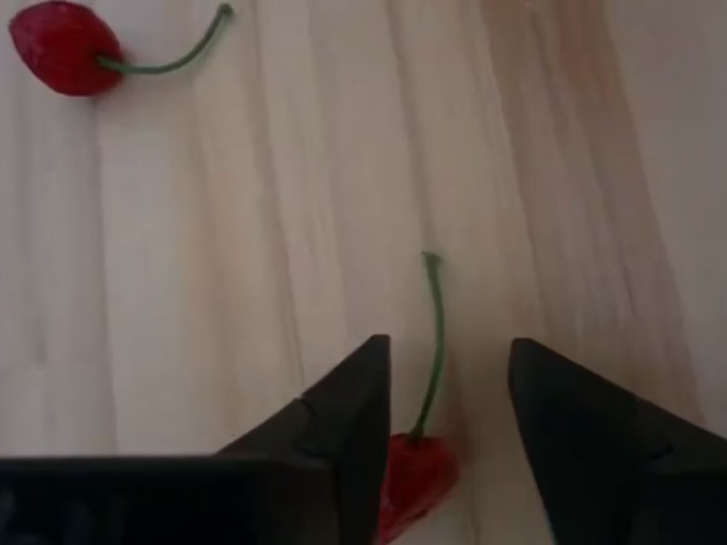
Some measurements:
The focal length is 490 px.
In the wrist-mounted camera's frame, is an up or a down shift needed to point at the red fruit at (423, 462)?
Down
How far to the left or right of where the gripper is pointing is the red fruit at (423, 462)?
Left 7mm
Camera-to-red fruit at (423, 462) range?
~101mm
